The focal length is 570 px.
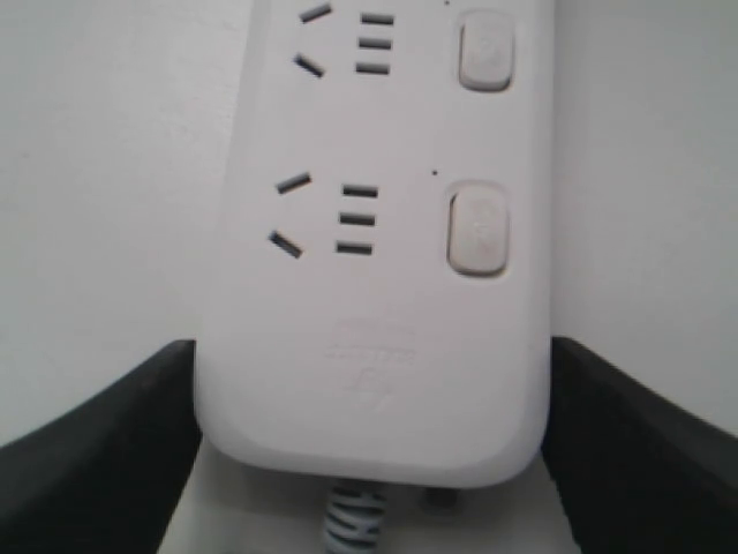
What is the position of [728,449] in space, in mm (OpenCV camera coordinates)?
(47, 26, 74)

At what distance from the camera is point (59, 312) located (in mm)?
142

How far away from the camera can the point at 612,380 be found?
0.096 meters

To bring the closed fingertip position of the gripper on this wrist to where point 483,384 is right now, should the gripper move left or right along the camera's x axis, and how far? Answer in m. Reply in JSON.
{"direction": "right", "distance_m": 0.020}

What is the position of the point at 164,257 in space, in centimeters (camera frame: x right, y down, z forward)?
(-5.2, 0.2, 14.5)

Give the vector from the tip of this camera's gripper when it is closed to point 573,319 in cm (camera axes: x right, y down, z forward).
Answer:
(5.0, -1.5, 2.2)

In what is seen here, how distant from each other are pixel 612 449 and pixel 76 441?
0.072 m

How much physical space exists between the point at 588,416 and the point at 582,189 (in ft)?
0.264

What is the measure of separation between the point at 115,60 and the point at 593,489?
15.5 cm

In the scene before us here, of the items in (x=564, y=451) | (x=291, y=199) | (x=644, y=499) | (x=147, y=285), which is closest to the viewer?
(x=644, y=499)

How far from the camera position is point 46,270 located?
0.145m

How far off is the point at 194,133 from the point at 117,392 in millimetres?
84

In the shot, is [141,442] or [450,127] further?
[450,127]

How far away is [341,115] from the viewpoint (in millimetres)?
124

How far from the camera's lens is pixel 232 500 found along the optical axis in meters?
0.131

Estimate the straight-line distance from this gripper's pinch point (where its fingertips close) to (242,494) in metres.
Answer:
0.040

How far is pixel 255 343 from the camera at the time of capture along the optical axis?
110 mm

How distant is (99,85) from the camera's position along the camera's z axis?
6.22 inches

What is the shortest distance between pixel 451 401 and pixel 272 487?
52 mm

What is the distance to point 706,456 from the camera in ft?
0.239

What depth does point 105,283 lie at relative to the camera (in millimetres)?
144

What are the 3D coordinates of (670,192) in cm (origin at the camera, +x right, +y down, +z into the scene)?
(8.0, -1.6, 15.1)

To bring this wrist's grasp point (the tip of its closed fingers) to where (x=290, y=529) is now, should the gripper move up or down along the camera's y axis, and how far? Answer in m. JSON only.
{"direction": "down", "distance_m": 0.031}

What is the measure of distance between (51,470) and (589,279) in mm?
122

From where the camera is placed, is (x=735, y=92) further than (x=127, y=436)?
Yes

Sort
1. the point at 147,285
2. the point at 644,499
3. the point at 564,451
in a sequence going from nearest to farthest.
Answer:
the point at 644,499
the point at 564,451
the point at 147,285
